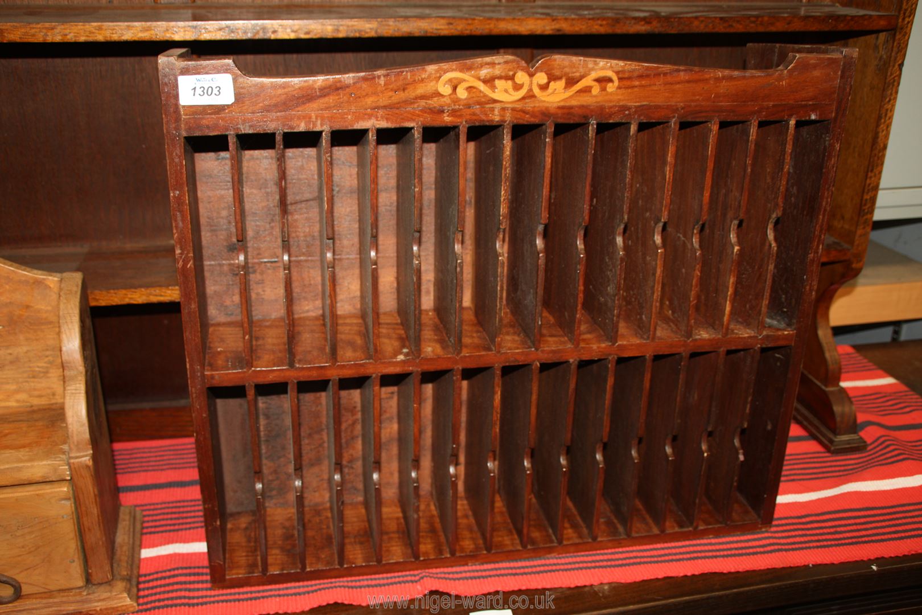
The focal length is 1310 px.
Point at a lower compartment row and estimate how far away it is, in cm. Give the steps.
Pixel: (494, 457)
Edges: (218, 485), (785, 430)
Size in the image = √((785 − 218)² + (485 − 430)²) = 570 px
True size ≈ 43.4 cm
Depth = focal length × true size / size in the image = 1310 × 43.4 / 570 = 99.7 cm
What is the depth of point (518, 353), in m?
0.920
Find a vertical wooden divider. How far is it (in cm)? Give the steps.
Pixel: (285, 249)
Edges: (279, 131), (291, 365)
Size in the image = √((291 − 279)² + (365 − 131)²) = 234 px
True size ≈ 15.7 cm
Depth = focal length × true size / size in the image = 1310 × 15.7 / 234 = 87.9 cm
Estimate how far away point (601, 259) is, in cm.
94.7
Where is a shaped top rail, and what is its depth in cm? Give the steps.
Pixel: (502, 94)
Edges: (165, 99), (834, 89)
Size in the image = √((834 − 165)² + (99 − 89)²) = 669 px
True size ≈ 43.4 cm
Depth = focal length × true size / size in the image = 1310 × 43.4 / 669 = 85.0 cm
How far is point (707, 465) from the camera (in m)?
1.015
